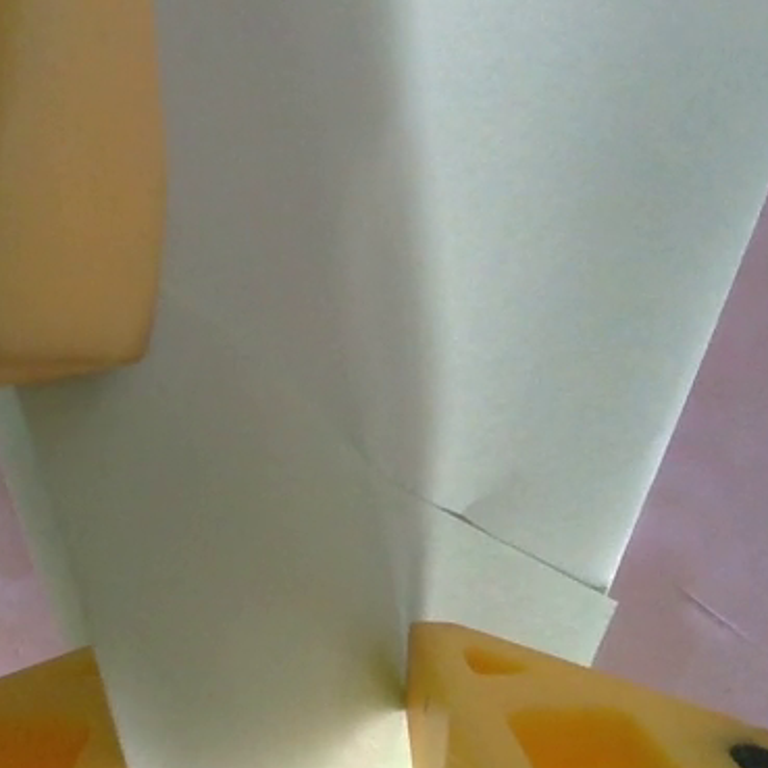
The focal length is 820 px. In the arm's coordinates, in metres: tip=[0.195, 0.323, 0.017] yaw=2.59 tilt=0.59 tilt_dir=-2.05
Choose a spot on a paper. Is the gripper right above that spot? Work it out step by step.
Paper: at (488, 86)
Going straight down, the gripper lands at: (307, 650)
Error right in the image ≈ 0.025 m
Error up in the image ≈ 0.073 m
Image right, in the arm's axes = (cos(yaw), sin(yaw)) = (cos(2.59), sin(2.59)) = (-0.852, 0.524)
Image up, in the arm's axes = (-sin(yaw), cos(yaw)) = (-0.524, -0.852)
Move = error right × image right + error up × image up = 0.025 × (-0.852, 0.524) + 0.073 × (-0.524, -0.852) = (-0.060, -0.049) m
Goal = tip + move = (0.195, 0.323) + (-0.060, -0.049) = (0.135, 0.274) m
Distance to move = √((-0.060)² + (-0.049)²) = 0.077 m
Lined up (within 0.02 m)? 0.077 ≥ 0.02, so no
